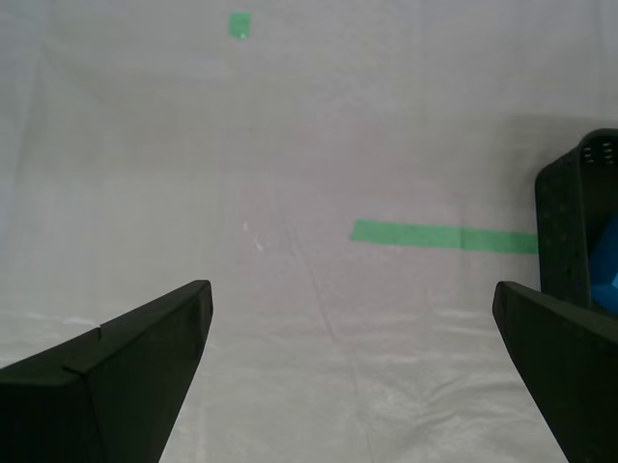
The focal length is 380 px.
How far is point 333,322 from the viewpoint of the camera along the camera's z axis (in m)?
0.302

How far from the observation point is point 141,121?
32.4 cm

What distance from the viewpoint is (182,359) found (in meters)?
0.088

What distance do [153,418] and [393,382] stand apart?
252 millimetres

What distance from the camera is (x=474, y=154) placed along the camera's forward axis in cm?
33.6

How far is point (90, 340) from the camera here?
68mm

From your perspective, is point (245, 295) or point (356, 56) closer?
point (245, 295)

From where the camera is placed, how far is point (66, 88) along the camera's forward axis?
1.072ft

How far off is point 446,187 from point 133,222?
0.871 ft

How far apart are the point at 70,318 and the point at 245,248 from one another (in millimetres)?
146

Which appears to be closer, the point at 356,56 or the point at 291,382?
the point at 291,382

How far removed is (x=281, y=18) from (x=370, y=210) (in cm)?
19.8

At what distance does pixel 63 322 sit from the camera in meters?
0.291

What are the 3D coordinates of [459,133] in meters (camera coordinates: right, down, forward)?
(0.127, -0.092, 0.338)

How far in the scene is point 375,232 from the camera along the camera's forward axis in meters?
0.318

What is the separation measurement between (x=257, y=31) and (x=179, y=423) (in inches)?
13.30

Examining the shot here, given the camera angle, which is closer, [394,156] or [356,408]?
[356,408]

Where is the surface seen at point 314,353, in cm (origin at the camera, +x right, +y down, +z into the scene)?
(-0.2, 9.3, 29.7)

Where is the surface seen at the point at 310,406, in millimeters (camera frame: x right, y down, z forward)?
(-5, 131, 290)

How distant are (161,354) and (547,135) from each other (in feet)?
1.240

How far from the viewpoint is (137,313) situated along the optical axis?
0.268 ft
